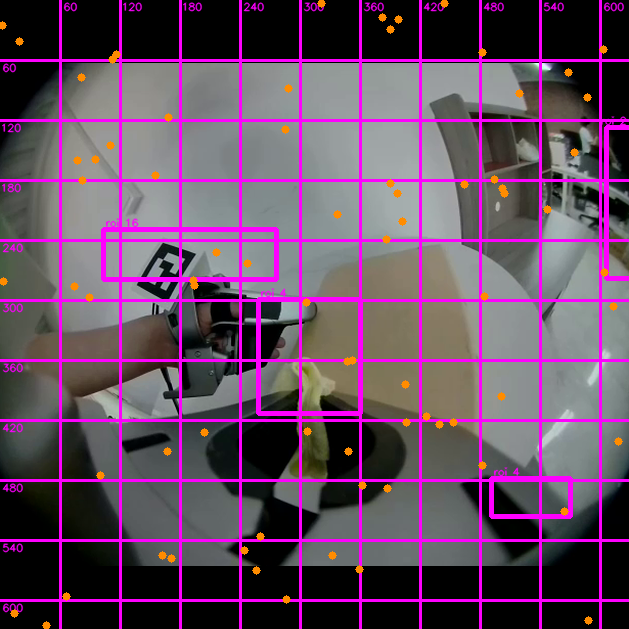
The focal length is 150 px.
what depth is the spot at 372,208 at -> 0.425 metres.
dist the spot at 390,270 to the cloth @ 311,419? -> 0.164 metres.
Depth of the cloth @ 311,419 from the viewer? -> 0.095 metres.
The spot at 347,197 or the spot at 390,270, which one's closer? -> The spot at 390,270.
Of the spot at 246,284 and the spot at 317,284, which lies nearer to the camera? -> The spot at 317,284.
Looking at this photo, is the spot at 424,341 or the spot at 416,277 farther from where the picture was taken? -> The spot at 416,277.
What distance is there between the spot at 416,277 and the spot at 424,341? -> 0.069 metres.
